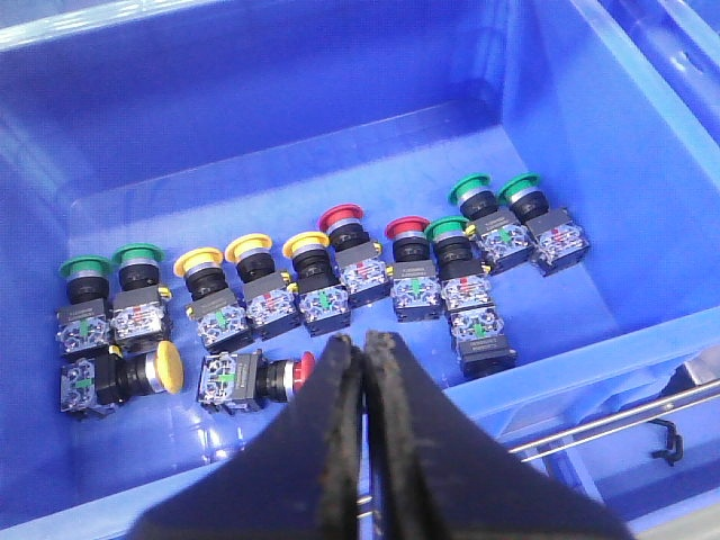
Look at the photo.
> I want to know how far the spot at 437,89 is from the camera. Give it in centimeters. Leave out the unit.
51.0
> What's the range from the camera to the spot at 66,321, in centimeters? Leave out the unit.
40.2
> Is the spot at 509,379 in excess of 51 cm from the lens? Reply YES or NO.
NO
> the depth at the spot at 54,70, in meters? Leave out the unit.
0.386
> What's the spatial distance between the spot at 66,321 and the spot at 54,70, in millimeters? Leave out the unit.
177
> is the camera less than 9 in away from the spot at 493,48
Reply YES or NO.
NO
